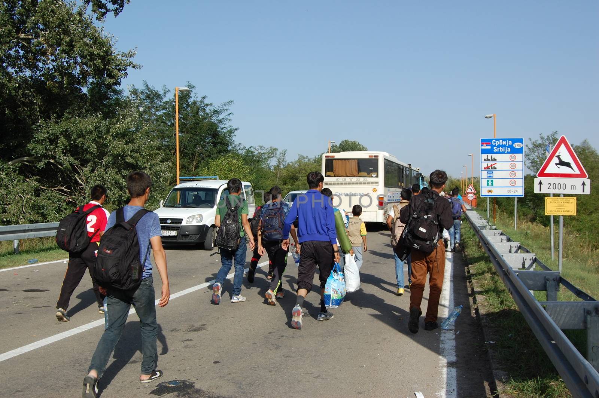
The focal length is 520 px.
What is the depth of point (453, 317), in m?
6.66
